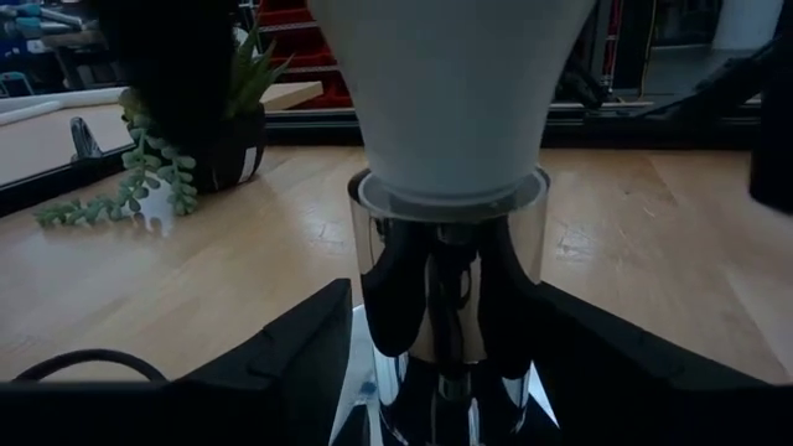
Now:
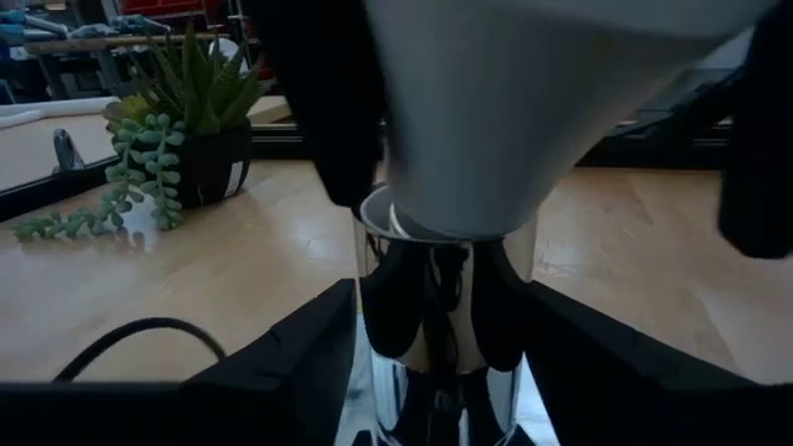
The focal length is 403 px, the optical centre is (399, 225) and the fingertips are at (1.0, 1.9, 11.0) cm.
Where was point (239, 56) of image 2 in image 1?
[251, 43]
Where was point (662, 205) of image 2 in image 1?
[686, 185]
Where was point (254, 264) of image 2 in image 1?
[270, 248]
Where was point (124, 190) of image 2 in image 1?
[141, 176]
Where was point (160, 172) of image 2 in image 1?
[176, 158]
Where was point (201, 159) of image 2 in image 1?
[216, 144]
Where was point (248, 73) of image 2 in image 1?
[260, 58]
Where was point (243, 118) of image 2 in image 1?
[256, 104]
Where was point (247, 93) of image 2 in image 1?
[259, 78]
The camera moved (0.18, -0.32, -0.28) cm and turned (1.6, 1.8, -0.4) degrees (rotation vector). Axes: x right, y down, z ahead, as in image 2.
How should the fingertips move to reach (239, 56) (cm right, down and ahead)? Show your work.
Same point in image 1: (251, 43)
Lens distortion: small
Without the rotation = (251, 43) rotated by (-1.6, -1.8, 0.4) degrees = (240, 53)
Parallax in y = 53 - 56 = -3 px, too small to triangulate
Estimated depth: about 28.5 cm
Right of the camera: about -11.4 cm
Down from the camera: about -12.1 cm
From the fingertips = (right, down, depth) - fingertips = (-11.4, -12.1, 28.5) - (1.0, 1.9, 11.0) = (-12.4, -14.0, 17.5) cm
Would the fingertips close on that exact spot? no
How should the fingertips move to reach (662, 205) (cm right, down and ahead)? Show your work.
Same point in image 1: (686, 185)
Lens distortion: small
Without the rotation = (686, 185) rotated by (-1.6, -1.8, 0.4) degrees = (667, 199)
Parallax in y = 199 - 205 = -6 px, too small to triangulate
Estimated depth: about 26.3 cm
Right of the camera: about 17.4 cm
Down from the camera: about -1.4 cm
From the fingertips = (right, down, depth) - fingertips = (17.4, -1.4, 26.3) - (1.0, 1.9, 11.0) = (16.4, -3.3, 15.3) cm
Would the fingertips close on that exact spot? no
